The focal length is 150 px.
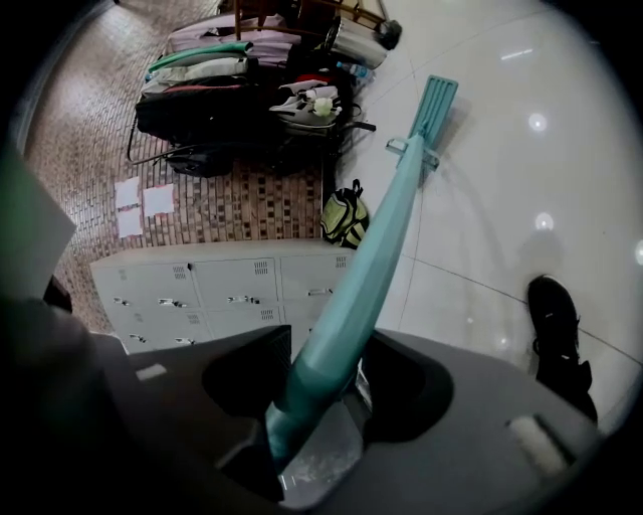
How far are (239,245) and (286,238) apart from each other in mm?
344

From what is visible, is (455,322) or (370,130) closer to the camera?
(455,322)

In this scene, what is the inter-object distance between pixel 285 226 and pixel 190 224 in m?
0.677

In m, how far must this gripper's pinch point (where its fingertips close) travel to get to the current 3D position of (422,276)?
0.511

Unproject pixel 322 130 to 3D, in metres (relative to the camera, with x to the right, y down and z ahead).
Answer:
(-0.002, -0.754, 0.770)

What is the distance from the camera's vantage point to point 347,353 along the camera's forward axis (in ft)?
0.244

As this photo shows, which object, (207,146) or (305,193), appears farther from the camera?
(305,193)

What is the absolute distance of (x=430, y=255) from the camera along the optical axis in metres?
0.439

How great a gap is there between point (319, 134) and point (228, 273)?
92.7 cm

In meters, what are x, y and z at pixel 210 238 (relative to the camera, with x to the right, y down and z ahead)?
(-0.768, -0.106, 0.902)

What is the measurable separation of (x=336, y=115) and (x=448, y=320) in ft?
3.423

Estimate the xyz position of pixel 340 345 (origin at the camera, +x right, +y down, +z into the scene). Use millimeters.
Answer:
(10, 50, 76)

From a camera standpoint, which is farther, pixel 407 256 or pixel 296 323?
pixel 296 323

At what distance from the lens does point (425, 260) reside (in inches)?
18.04

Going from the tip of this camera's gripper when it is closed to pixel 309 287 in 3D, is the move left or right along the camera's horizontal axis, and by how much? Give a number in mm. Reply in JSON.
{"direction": "left", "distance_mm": 59}

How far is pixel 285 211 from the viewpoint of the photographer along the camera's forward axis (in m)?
1.030

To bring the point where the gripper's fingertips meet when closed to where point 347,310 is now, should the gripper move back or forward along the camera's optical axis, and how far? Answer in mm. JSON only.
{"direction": "back", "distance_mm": 22}

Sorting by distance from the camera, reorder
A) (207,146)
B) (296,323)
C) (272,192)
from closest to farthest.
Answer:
(207,146)
(296,323)
(272,192)

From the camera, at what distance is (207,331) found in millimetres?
669

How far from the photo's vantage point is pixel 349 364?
72mm

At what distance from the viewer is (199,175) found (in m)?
0.608

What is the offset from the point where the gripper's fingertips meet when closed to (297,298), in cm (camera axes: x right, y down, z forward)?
(-12.4, 18.2, 68.3)

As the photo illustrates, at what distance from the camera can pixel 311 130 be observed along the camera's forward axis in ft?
2.405

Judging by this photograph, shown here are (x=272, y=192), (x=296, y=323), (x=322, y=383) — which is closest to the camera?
(x=322, y=383)

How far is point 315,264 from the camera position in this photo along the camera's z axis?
774 mm

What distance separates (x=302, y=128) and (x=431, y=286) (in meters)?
0.981

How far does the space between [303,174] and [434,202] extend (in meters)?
0.871
